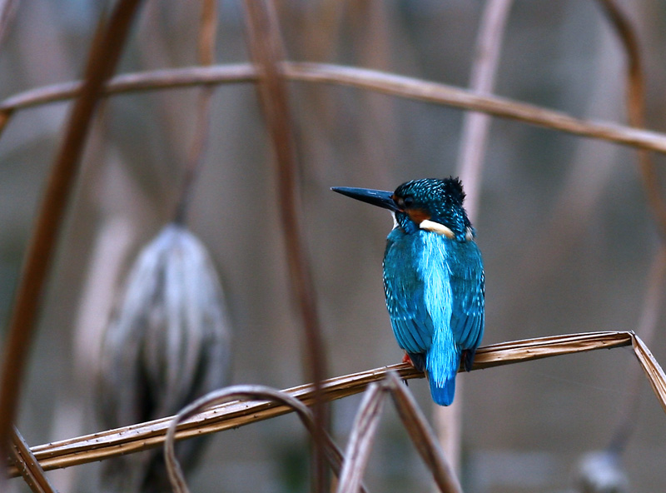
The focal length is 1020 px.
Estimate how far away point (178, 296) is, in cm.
69.2
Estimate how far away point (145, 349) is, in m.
0.68
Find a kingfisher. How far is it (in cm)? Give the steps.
Pixel: (431, 277)
Edge pixels: (415, 181), (451, 402)
Span in pixels = √((451 - 415)² + (402 - 181)²) = 224 px
Real span ≈ 13.9 cm
Distance = focal length · real span / span in pixels = 1020 · 13.9 / 224 = 63.3 cm
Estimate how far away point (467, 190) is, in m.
0.66
